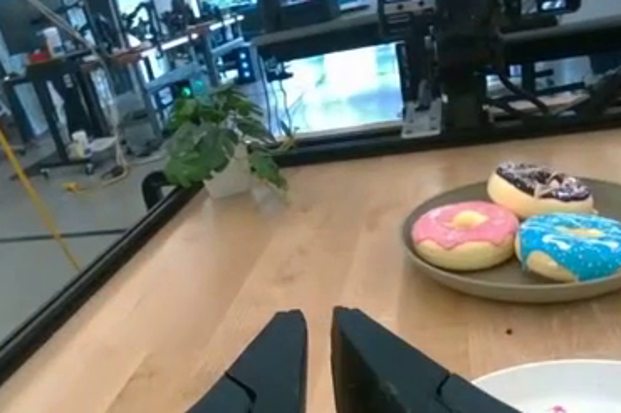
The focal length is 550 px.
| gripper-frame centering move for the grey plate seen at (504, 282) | right 166 mm; down 118 mm |
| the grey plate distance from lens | 395 mm |
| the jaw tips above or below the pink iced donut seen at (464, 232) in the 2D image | below |
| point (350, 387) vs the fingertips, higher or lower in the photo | lower |
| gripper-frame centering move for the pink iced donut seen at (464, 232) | right 147 mm; down 93 mm |
